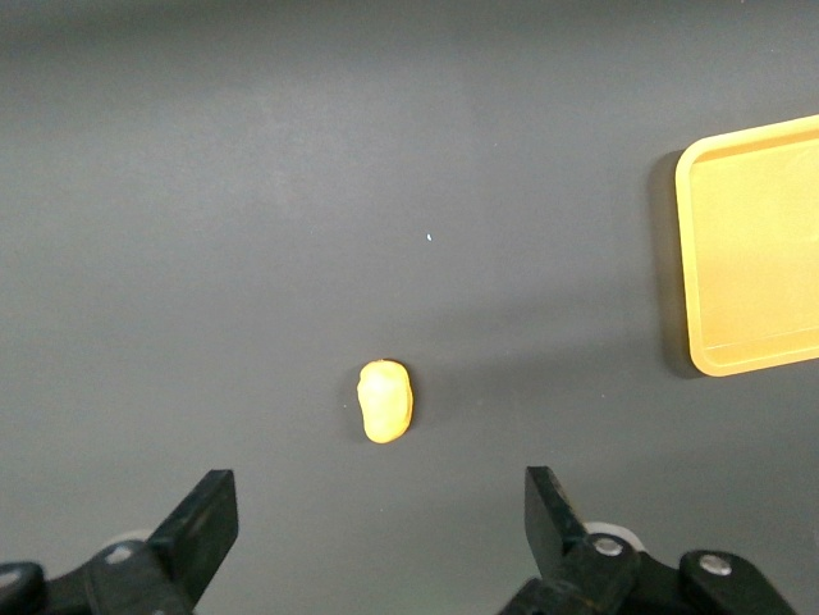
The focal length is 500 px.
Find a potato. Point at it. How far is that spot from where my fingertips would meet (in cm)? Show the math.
Where the fingertips would meet: at (382, 500), depth: about 16.4 cm
Potato: at (387, 402), depth: about 53.4 cm
Forward = object depth - fingertip depth = 53.4 - 16.4 = 37.0 cm
Right of the fingertips: about -1.8 cm
Down from the fingertips: about 3.4 cm
Distance = sqrt(forward^2 + right^2 + down^2) = sqrt(37.0^2 + (-1.8)^2 + 3.4^2) = 37.2 cm
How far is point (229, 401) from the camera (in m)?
0.59
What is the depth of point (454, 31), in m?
0.51
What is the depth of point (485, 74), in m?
0.52
